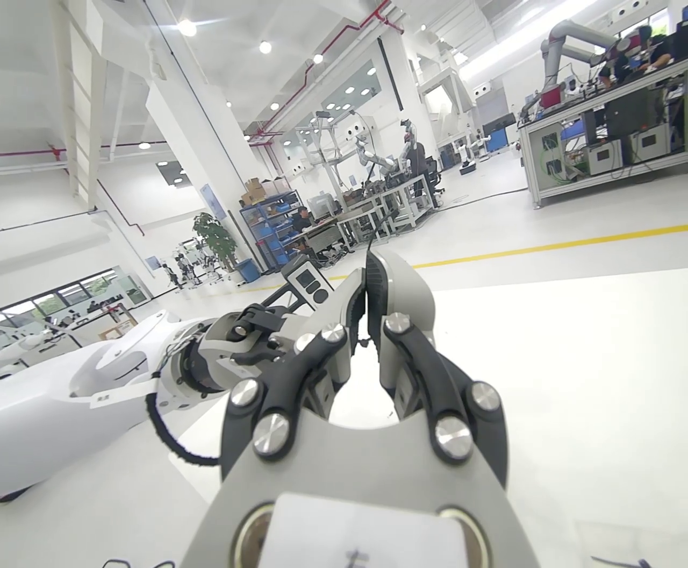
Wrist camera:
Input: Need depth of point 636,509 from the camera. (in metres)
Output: 0.206 m
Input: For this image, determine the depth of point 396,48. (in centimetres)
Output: 540.1 cm
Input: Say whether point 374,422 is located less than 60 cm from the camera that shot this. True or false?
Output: true
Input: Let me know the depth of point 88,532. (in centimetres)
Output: 118.8 cm
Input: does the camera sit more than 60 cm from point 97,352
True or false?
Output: false
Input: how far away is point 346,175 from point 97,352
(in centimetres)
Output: 573.6 cm
